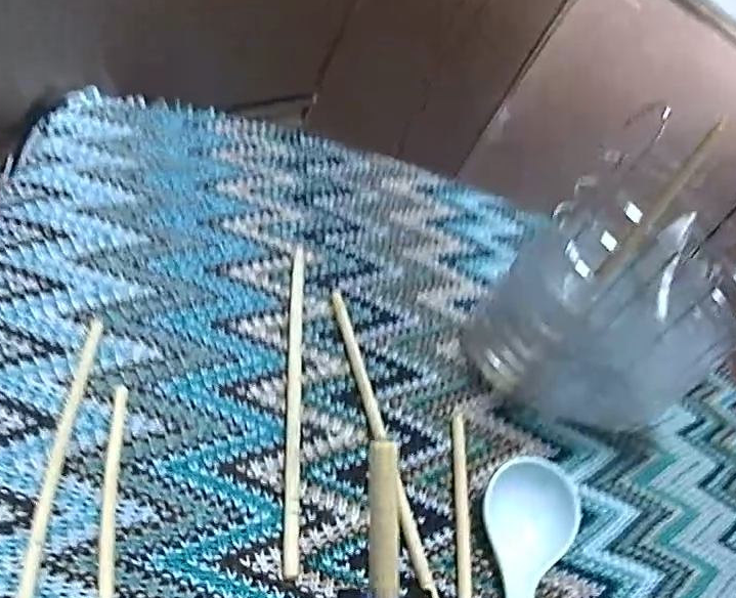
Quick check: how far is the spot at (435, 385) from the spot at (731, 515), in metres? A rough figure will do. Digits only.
0.24

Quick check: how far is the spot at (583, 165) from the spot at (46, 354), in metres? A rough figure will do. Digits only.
1.05

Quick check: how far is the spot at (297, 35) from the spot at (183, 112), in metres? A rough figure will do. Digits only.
0.19

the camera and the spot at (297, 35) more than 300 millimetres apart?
Yes

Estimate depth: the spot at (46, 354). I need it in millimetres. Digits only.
245

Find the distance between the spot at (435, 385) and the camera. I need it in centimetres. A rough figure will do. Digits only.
33

